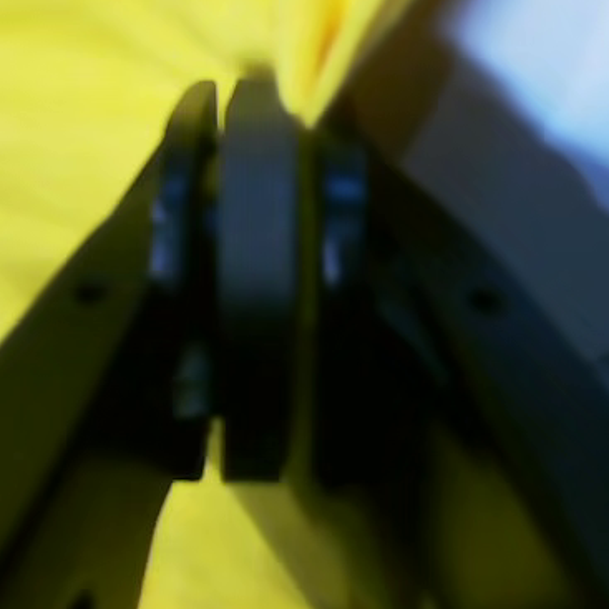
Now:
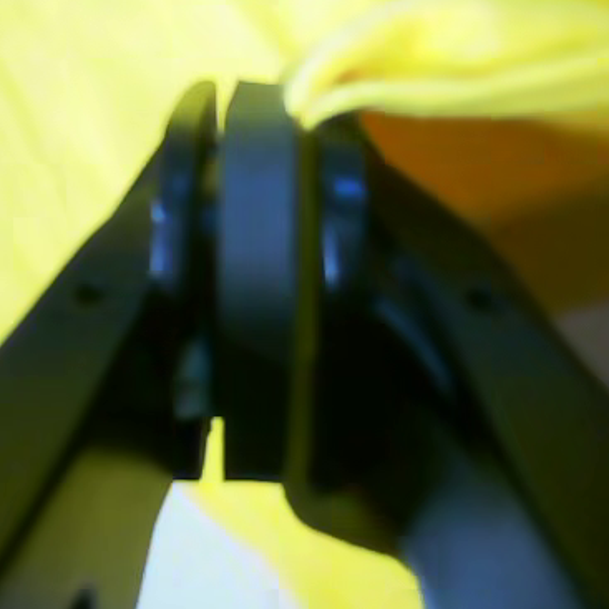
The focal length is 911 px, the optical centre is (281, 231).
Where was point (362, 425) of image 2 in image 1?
on the gripper
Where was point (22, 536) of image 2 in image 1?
on the gripper
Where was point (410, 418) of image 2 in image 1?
on the gripper
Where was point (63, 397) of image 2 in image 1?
on the gripper
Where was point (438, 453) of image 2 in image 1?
on the gripper
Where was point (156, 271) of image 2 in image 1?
on the gripper
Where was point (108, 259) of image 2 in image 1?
on the gripper
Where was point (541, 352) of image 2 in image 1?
on the gripper
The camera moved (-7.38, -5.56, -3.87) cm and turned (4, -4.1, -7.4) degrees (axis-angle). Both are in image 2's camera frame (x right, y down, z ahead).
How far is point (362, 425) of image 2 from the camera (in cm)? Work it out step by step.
Same point in image 1: it moves with the camera, so can't triangulate
Depth ≈ 9.6 cm
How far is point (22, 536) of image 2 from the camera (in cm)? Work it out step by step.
Same point in image 1: it moves with the camera, so can't triangulate
Depth ≈ 6.0 cm
